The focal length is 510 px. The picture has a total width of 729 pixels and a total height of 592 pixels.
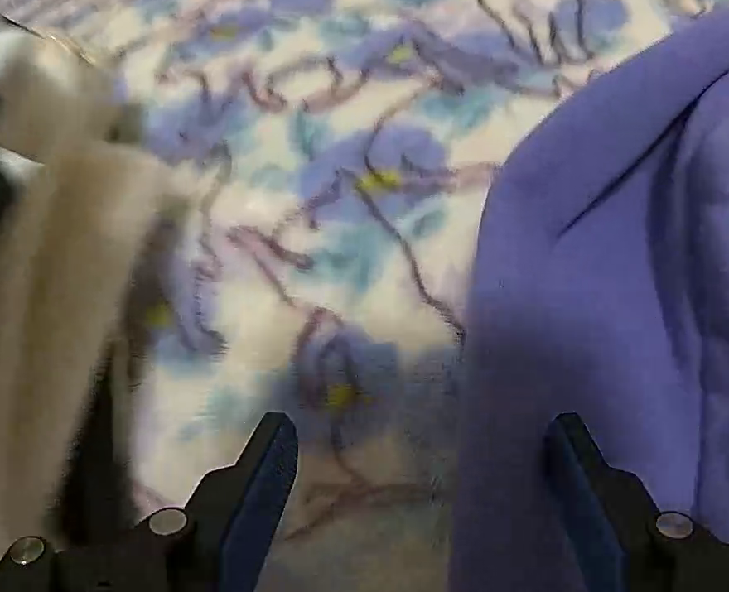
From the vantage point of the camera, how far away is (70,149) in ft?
0.442

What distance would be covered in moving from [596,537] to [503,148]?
0.143 m

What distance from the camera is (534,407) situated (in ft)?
0.375

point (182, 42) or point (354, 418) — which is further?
point (182, 42)

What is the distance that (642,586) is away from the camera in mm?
60

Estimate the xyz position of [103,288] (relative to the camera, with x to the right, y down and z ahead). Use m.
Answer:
(-0.086, -0.002, 0.152)

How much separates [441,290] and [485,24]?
13.6 cm

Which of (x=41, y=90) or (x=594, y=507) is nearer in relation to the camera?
(x=594, y=507)

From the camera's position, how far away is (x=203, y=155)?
7.99 inches

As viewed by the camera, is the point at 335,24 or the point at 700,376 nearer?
the point at 700,376

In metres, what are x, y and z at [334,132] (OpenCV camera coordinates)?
(-0.013, -0.064, 0.194)

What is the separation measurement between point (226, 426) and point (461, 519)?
0.085 metres

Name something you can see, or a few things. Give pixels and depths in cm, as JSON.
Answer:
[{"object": "cat-print blanket", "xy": [402, 8], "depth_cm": 21.9}, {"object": "purple hooded sweatshirt", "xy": [708, 364], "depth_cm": 10.9}]

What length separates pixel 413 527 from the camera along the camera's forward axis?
136 mm

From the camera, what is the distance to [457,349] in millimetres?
154

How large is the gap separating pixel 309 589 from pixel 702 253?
0.488 ft

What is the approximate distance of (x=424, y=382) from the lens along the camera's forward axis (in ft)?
0.499

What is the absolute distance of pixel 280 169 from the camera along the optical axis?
192 millimetres
